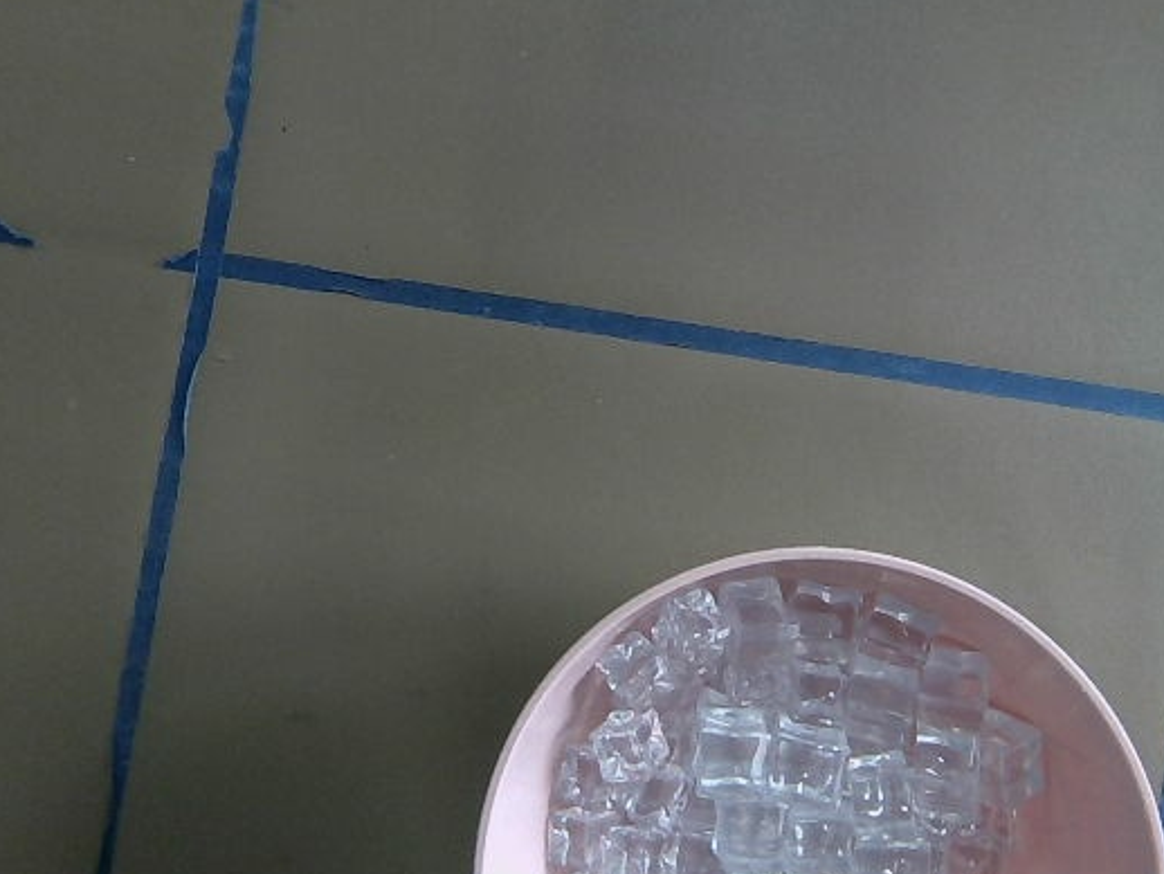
width of the ice @ <810, 753>? A gripper closing on the ice @ <810, 753> needs an opening of about 24 mm.
